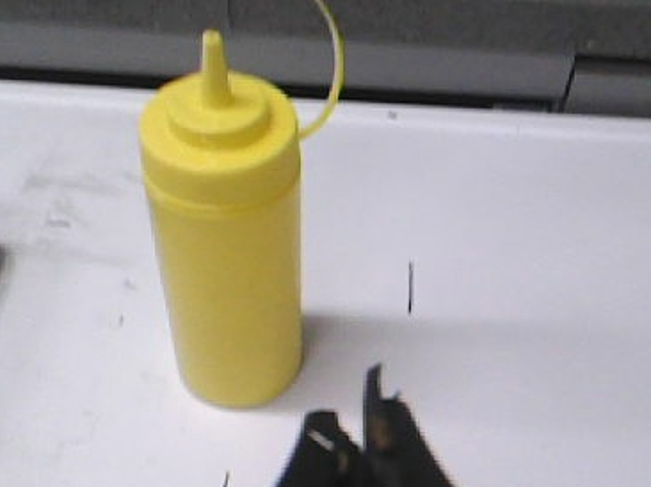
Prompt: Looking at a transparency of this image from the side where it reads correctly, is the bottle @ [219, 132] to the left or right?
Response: left

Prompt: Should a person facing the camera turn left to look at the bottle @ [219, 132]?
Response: no

